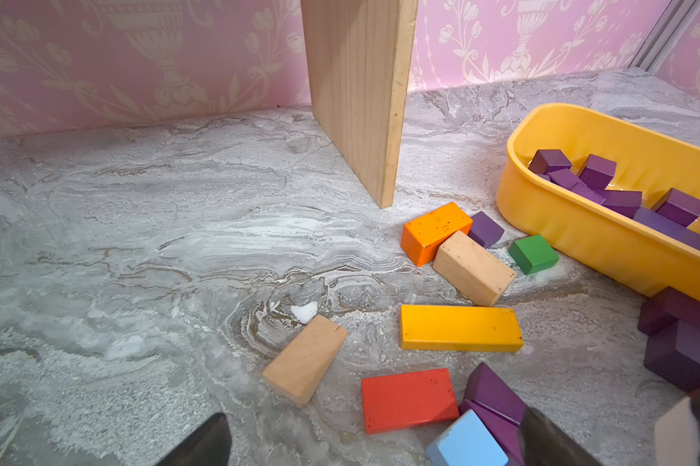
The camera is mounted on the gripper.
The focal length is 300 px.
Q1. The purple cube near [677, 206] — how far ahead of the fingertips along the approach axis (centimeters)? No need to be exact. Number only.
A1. 22

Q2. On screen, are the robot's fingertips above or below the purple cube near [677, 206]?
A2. below

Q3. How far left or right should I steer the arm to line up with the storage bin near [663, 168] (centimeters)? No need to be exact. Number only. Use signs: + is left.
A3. -31

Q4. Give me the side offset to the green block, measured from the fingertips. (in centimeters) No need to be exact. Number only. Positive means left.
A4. -14

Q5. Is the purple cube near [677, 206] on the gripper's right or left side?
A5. right

